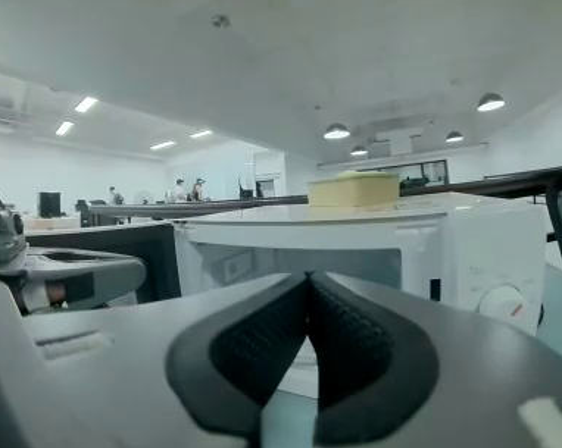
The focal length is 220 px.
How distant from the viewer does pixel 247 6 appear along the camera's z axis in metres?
1.970

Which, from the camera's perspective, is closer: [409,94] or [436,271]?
[436,271]

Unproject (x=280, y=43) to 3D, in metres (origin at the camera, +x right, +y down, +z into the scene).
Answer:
(-0.087, -2.654, 2.627)

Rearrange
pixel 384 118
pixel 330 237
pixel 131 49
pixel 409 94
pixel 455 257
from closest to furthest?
pixel 455 257 < pixel 330 237 < pixel 131 49 < pixel 409 94 < pixel 384 118

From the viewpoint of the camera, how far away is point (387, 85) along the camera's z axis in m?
3.440

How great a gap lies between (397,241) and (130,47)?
3246 mm

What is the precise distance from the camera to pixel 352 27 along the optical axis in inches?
87.54

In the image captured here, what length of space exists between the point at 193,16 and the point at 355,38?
7.751 ft

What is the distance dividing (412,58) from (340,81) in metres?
1.386

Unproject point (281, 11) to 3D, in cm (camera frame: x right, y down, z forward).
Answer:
(-8.0, -269.3, 204.7)

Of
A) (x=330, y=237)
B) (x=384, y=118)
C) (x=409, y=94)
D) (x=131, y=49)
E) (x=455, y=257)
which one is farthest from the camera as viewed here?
(x=384, y=118)

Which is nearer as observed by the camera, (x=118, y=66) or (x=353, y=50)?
(x=118, y=66)

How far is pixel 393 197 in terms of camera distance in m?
0.333

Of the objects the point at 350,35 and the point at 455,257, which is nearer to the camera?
the point at 455,257

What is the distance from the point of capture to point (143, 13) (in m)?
1.731

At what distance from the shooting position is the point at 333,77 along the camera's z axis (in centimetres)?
334.3

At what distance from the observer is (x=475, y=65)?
239.8 centimetres

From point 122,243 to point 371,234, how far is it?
0.292m

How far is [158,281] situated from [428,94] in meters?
5.304

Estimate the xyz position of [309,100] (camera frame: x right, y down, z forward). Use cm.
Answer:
(55.9, -254.7, 411.9)

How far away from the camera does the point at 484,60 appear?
7.327 feet

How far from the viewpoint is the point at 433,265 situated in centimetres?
18.8

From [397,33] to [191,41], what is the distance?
301.3 cm
